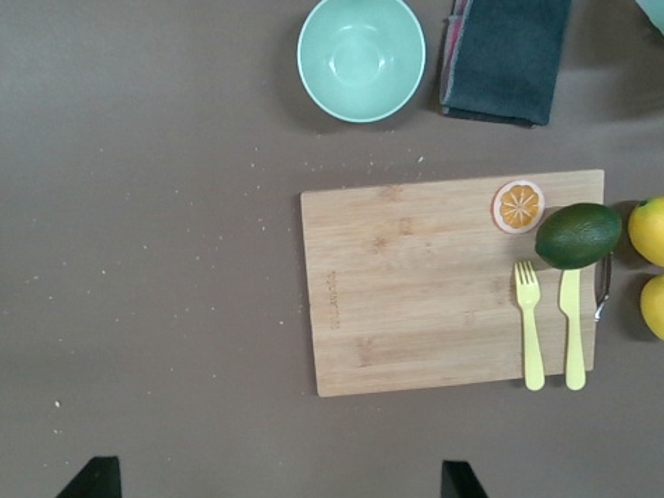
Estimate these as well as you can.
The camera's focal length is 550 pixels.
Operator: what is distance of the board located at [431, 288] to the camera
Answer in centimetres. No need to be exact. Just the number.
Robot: 61
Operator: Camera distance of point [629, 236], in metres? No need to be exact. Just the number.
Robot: 0.61
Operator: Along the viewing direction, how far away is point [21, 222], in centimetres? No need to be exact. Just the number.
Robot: 58
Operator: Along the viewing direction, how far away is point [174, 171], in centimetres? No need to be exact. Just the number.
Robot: 58
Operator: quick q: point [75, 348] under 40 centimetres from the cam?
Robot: Nope
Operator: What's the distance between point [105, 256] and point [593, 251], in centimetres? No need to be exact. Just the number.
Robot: 51
